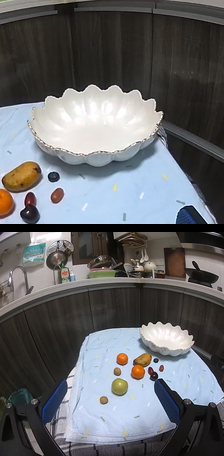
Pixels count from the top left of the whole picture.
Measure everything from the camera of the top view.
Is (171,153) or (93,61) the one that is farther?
(93,61)

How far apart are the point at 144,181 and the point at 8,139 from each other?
33.3 cm

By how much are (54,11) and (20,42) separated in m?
0.176

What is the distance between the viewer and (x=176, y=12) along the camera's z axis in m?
0.486

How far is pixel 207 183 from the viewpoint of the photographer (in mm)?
585

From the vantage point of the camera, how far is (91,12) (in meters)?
0.691

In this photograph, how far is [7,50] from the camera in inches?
25.94

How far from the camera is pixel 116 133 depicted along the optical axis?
19.44 inches

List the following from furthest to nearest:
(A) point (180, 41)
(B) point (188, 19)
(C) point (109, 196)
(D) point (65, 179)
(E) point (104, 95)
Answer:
1. (E) point (104, 95)
2. (A) point (180, 41)
3. (B) point (188, 19)
4. (D) point (65, 179)
5. (C) point (109, 196)

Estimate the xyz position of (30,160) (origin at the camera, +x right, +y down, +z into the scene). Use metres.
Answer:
(-0.168, 0.098, 0.418)

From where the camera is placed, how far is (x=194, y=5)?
443 millimetres

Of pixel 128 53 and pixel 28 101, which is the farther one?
pixel 28 101

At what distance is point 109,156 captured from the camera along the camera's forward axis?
350 mm

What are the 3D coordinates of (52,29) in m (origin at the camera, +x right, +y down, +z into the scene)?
(-0.215, -0.317, 0.754)

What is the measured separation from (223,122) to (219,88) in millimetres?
88

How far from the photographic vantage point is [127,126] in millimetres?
514

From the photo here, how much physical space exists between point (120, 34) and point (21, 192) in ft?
1.718

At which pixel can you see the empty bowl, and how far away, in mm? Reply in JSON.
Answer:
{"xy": [95, 127], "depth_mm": 520}
